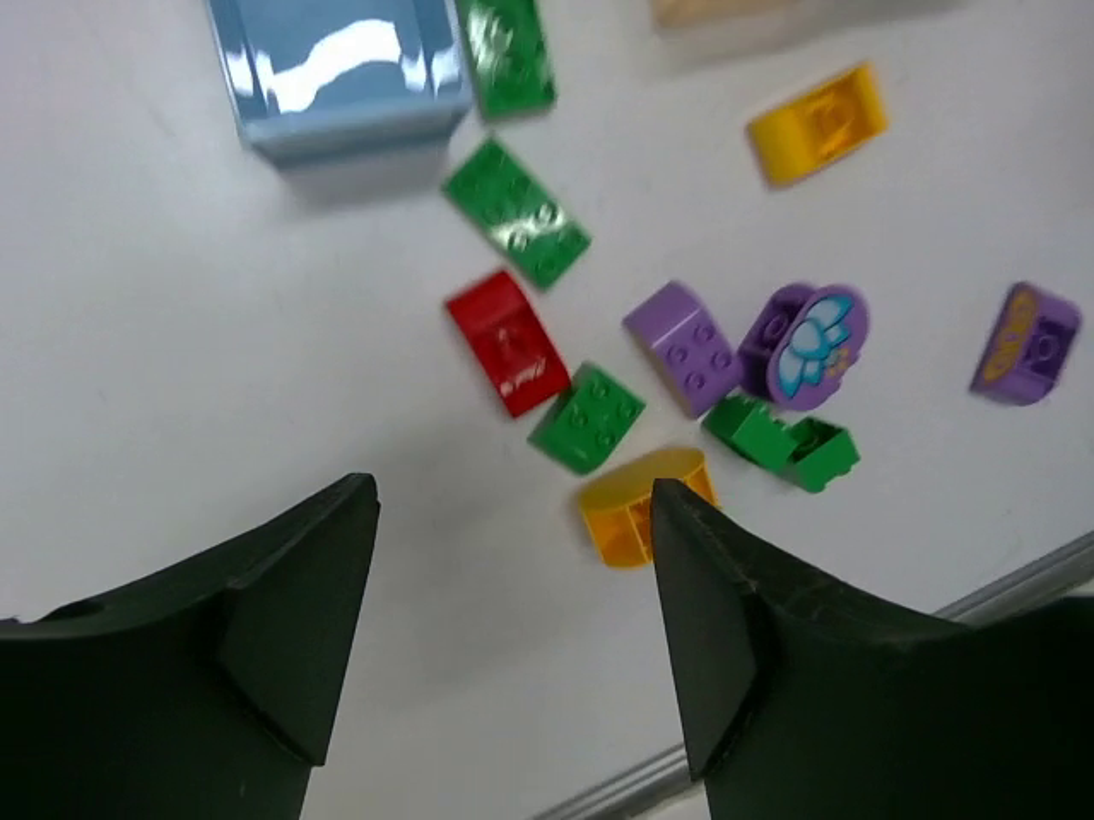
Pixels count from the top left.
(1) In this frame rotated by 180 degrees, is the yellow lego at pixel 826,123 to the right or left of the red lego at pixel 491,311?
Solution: Left
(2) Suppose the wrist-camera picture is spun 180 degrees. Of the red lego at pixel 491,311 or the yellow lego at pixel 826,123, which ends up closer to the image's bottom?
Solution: The yellow lego
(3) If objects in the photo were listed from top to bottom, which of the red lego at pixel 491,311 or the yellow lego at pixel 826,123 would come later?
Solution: The red lego
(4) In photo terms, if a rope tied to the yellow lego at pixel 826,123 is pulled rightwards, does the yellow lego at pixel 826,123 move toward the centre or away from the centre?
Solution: Away from the centre
